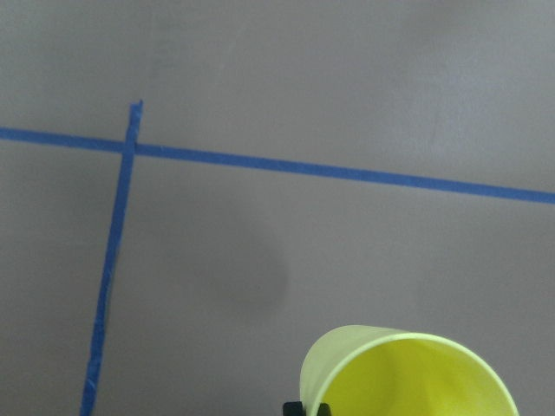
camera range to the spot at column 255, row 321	0.313 m.
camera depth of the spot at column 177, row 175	0.328 m.
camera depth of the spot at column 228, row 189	0.329 m.
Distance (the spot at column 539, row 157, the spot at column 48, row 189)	0.413 m.
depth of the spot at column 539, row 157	0.352 m.
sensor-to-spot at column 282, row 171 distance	0.335 m.
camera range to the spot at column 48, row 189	0.319 m.
